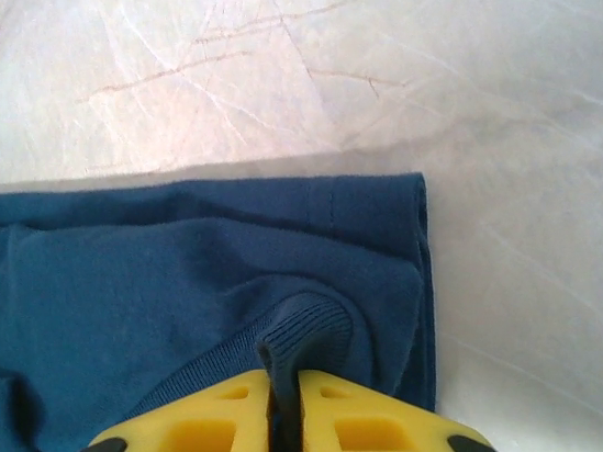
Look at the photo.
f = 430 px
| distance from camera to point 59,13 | 15.5 cm. |
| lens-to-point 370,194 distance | 10.6 cm. |
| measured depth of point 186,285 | 11.6 cm. |
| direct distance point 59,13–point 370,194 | 13.7 cm. |
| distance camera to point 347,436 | 7.1 cm. |
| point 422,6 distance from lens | 10.6 cm. |
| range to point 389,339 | 10.0 cm. |
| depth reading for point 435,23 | 10.5 cm. |
